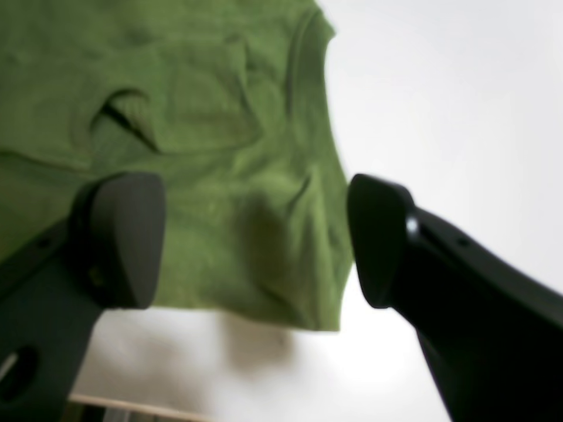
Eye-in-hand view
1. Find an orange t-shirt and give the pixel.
The camera can't see the orange t-shirt from here.
